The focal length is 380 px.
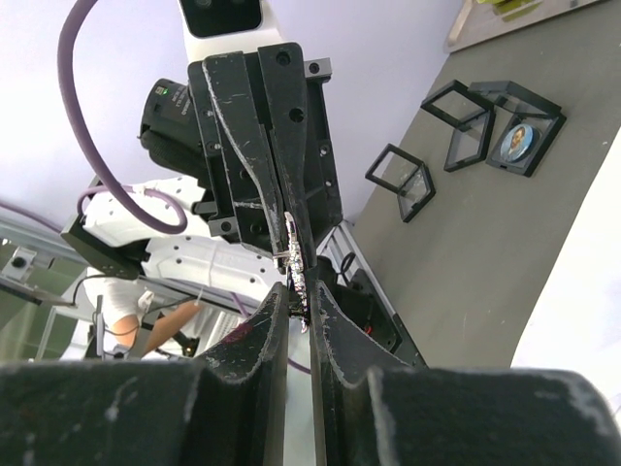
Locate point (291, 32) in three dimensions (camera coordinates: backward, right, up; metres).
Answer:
(-0.681, -0.034, 0.367)

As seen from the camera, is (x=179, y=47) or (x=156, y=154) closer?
(x=156, y=154)

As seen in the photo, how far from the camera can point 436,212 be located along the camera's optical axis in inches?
21.02

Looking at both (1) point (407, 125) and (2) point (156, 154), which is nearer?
(2) point (156, 154)

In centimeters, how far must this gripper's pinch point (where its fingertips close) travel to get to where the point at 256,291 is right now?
38.5

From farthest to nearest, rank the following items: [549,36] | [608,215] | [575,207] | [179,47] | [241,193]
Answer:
1. [179,47]
2. [549,36]
3. [575,207]
4. [608,215]
5. [241,193]

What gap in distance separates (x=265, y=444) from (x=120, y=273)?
0.518 meters

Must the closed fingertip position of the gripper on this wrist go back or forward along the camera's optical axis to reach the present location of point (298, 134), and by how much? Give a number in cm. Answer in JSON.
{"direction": "forward", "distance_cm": 3.3}

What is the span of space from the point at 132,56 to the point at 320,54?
33.6 centimetres

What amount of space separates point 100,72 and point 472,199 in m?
0.654

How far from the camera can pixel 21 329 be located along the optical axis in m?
3.347

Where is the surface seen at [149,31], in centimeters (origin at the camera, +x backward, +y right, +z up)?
(-65.2, -27.8, 35.5)

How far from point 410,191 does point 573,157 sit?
0.857 feet

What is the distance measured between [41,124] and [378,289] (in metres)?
0.671

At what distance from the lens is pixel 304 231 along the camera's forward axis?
0.152 metres

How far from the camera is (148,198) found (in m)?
0.404

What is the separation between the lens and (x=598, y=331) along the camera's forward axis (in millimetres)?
272

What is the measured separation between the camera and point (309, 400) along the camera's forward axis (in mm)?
662

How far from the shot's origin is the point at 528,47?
0.479 m

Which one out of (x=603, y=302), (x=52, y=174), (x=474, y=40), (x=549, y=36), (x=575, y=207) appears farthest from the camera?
(x=52, y=174)

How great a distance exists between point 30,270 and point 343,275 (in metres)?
0.639

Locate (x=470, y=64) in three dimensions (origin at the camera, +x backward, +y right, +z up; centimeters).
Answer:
(-59.5, 25.2, 27.1)

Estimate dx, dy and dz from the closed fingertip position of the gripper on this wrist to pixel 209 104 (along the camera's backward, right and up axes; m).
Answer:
(-0.057, -0.051, 0.092)

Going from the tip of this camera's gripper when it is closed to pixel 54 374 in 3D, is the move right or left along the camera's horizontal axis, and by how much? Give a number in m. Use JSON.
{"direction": "left", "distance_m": 0.019}

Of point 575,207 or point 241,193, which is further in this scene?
point 575,207

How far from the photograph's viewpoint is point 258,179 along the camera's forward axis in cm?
16.5

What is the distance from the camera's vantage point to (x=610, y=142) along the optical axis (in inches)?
12.95
